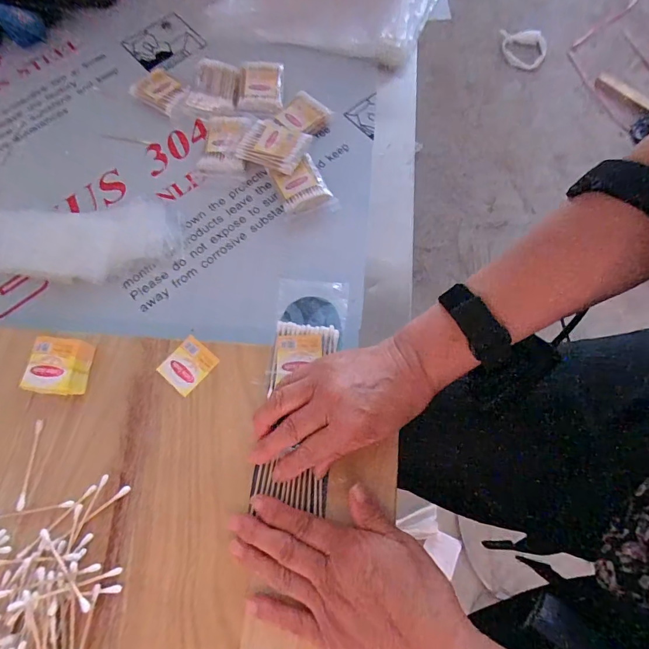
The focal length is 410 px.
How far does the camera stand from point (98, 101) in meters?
0.55

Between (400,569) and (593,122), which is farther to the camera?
(593,122)

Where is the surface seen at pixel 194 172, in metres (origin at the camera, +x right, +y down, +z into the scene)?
(-0.161, -0.187, 0.506)

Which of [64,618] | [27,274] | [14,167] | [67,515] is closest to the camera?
[64,618]

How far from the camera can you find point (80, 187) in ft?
1.66

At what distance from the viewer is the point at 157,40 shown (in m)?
0.60

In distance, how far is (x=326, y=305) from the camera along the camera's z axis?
38.1 centimetres

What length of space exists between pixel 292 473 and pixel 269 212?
0.30 meters

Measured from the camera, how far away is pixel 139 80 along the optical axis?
0.55 metres

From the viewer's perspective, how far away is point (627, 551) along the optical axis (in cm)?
26.6

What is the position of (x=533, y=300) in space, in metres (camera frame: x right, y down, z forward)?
(0.142, -0.016, 0.280)

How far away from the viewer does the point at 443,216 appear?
3.387 ft

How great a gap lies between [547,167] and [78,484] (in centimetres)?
129.2

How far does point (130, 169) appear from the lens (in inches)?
20.32

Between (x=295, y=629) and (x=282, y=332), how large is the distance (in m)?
0.22

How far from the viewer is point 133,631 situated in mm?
295

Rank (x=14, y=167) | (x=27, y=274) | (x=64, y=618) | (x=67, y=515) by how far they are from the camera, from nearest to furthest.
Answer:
1. (x=64, y=618)
2. (x=67, y=515)
3. (x=27, y=274)
4. (x=14, y=167)

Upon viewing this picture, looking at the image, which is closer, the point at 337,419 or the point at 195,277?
the point at 337,419

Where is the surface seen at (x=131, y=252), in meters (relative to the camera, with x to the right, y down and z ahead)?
(-0.214, -0.080, 0.454)

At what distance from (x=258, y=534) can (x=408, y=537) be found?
108mm

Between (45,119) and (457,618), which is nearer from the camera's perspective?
(457,618)

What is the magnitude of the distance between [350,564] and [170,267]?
35.0 centimetres

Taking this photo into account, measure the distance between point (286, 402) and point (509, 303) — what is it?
17.4cm
